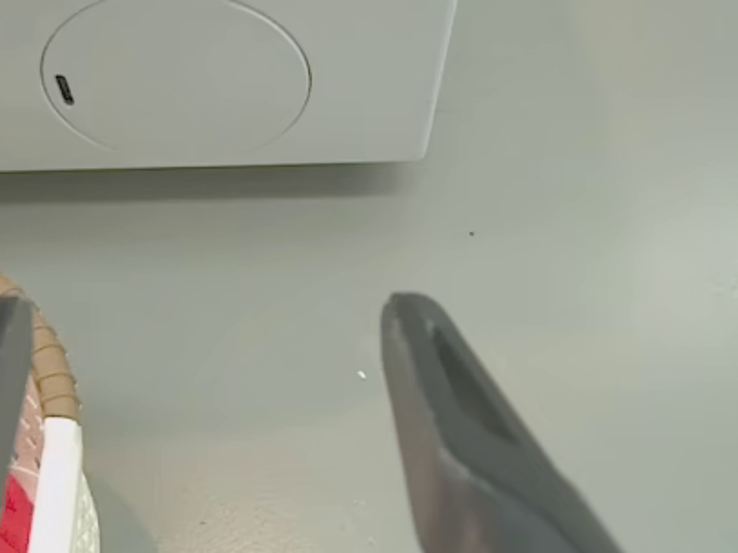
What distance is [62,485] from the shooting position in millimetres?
216

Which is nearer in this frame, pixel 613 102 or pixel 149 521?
pixel 149 521

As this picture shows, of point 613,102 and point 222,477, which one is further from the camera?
point 613,102

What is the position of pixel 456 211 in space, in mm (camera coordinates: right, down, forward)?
(43, -34, 474)

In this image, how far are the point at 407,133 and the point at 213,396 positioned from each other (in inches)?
6.10

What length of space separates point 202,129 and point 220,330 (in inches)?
3.80

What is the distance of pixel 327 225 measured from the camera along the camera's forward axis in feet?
1.526

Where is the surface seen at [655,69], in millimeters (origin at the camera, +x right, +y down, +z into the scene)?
(161, -118, 538)

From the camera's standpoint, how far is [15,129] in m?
0.402

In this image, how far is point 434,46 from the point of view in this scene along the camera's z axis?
387 mm

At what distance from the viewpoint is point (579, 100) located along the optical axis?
523 mm

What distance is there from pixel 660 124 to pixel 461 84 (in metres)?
0.110

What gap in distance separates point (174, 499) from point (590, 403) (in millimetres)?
191

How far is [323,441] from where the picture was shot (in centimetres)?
39.9

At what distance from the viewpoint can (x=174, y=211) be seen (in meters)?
0.461

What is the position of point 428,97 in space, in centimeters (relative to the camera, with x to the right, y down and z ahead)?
(2.6, -8.1, 41.3)

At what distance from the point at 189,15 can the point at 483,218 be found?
7.53 inches

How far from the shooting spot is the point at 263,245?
1.491 ft

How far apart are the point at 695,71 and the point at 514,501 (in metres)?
0.507

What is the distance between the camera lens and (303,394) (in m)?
0.410
